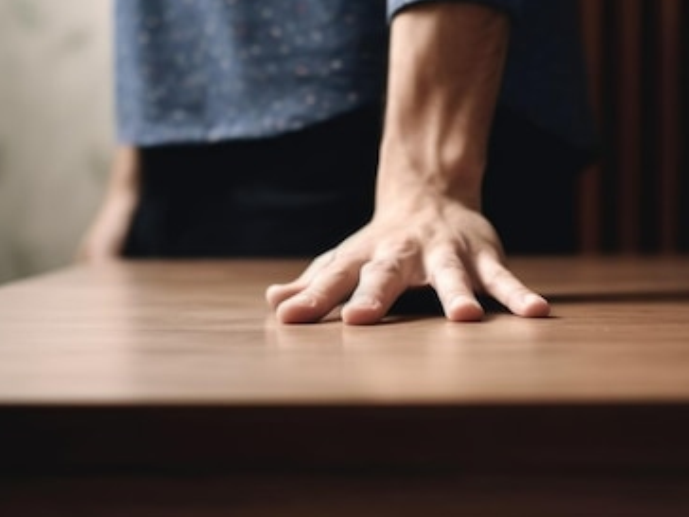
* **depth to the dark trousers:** 1.5 meters
